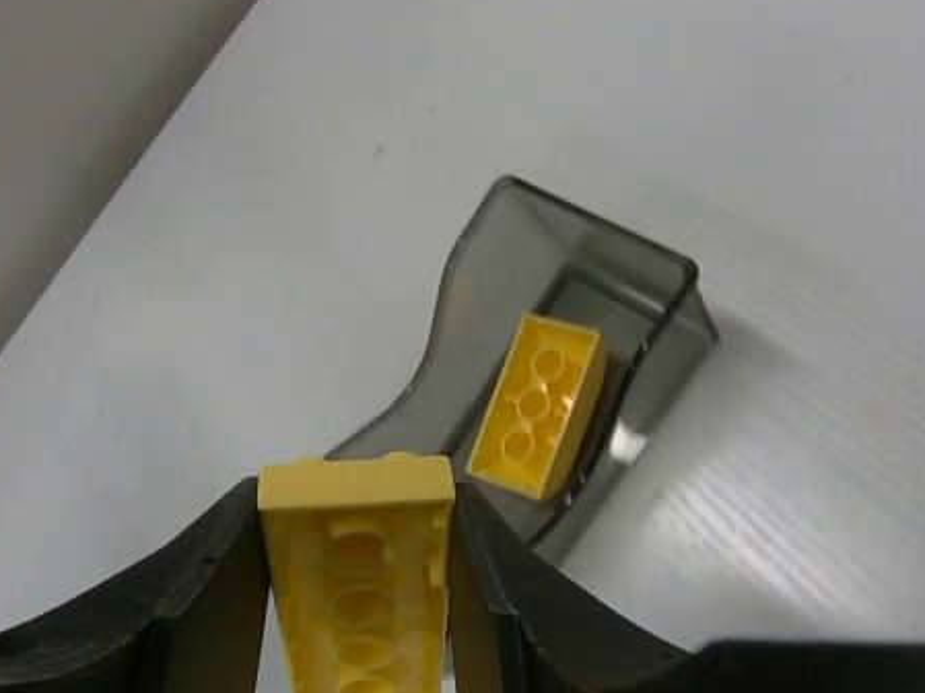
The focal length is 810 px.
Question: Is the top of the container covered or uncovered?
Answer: The top of the container is uncovered.

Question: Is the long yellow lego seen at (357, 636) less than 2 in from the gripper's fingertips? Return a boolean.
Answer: true

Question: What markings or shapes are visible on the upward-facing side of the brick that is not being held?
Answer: It shows a row of three round, ring-like shapes.

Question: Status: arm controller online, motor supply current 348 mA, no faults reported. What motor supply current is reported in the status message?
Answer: 348 mA

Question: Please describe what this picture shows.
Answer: A gripper holds a yellow toy brick above a pale surface, on which a translucent grey container holds another yellow brick.

